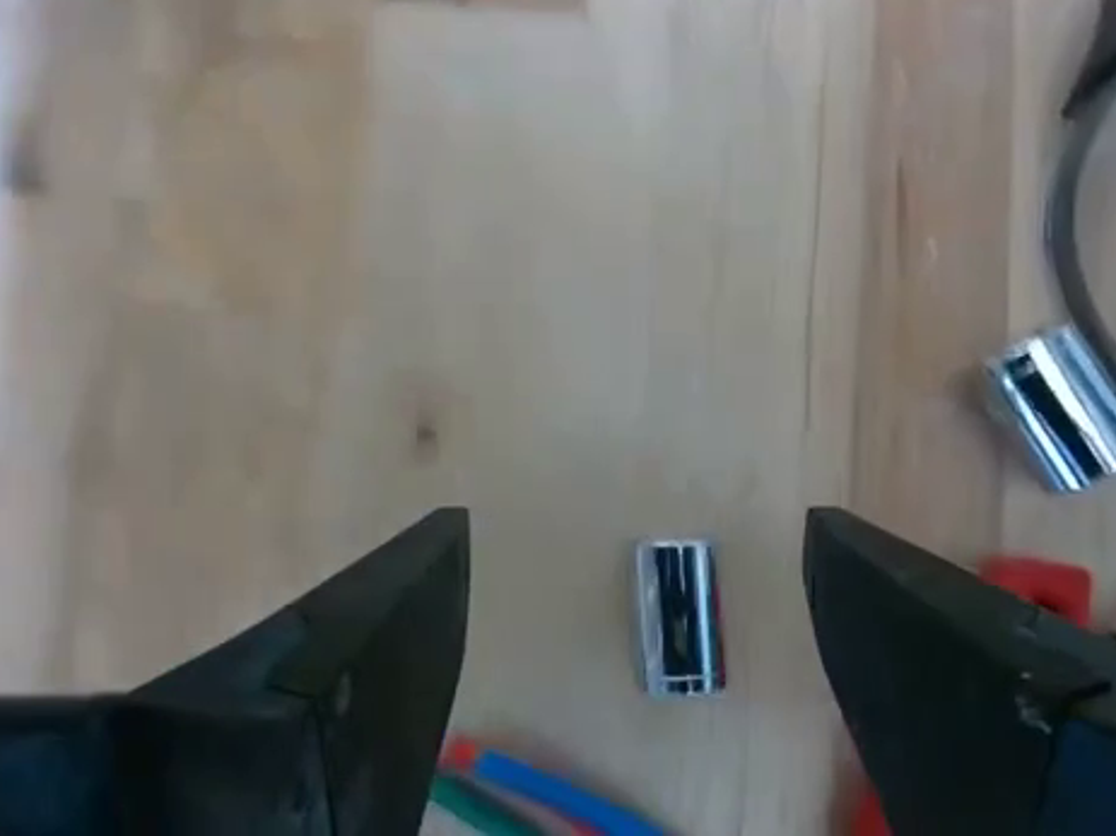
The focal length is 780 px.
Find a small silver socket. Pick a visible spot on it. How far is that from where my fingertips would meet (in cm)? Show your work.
Where the fingertips would meet: pixel (648, 545), depth ~ 11.0 cm
Small silver socket: pixel (678, 617), depth ~ 14.2 cm
Ahead = object depth - fingertip depth = 14.2 - 11.0 = 3.2 cm
Right of the fingertips ~ 0.9 cm
Down from the fingertips ~ 1.9 cm
Total distance = sqrt(ahead**2 + right**2 + down**2) = sqrt(3.2**2 + 0.9**2 + 1.9**2) = 3.8 cm
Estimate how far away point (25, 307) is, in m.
0.154
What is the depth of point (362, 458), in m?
0.149
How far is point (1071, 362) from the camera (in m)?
0.132
